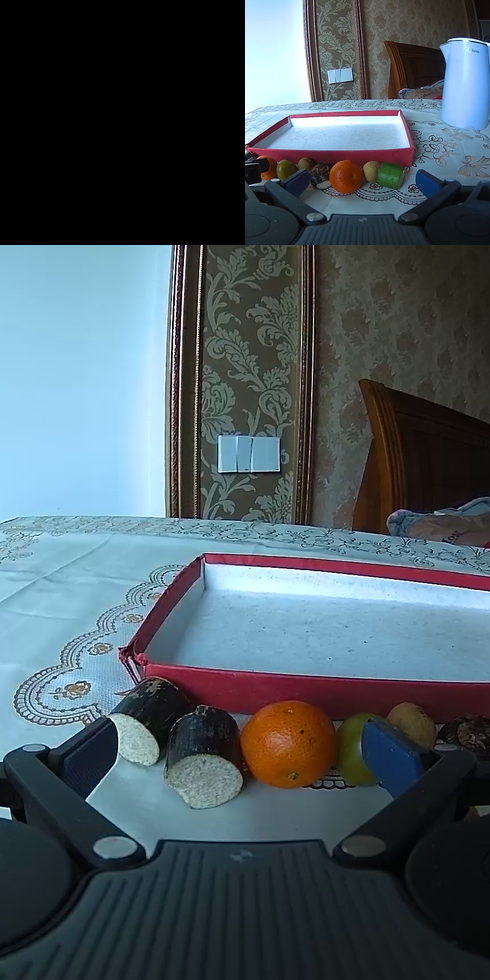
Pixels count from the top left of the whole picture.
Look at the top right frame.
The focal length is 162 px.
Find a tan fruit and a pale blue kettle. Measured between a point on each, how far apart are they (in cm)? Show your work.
Tan fruit: at (371, 171), depth: about 20.4 cm
Pale blue kettle: at (468, 85), depth: about 31.8 cm
Offset in the image plane: about 29.3 cm
Depth offset = 31.8 - 20.4 = 11.4 cm
Distance = sqrt(offset in the image plane^2 + depth offset^2) = sqrt(29.3^2 + 11.4^2) = 31.4 cm
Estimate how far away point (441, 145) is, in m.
0.286
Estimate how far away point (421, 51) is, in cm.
131.4
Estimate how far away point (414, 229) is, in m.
0.049
